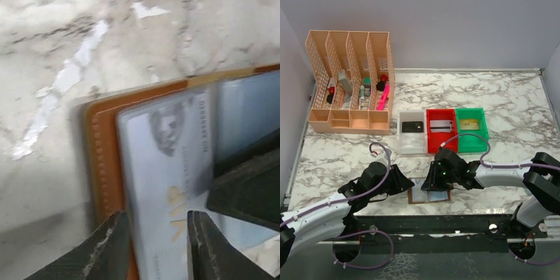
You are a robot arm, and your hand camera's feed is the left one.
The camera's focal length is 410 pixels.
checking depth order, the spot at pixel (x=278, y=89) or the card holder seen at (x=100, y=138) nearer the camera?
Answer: Pretty sure it's the card holder seen at (x=100, y=138).
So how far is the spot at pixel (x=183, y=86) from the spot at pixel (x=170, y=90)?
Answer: Close to 1 centimeter.
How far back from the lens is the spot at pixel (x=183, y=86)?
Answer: Looks like 18 centimeters.
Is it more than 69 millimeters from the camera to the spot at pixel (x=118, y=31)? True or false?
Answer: true
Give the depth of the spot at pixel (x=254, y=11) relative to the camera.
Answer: It's 22 centimeters away.
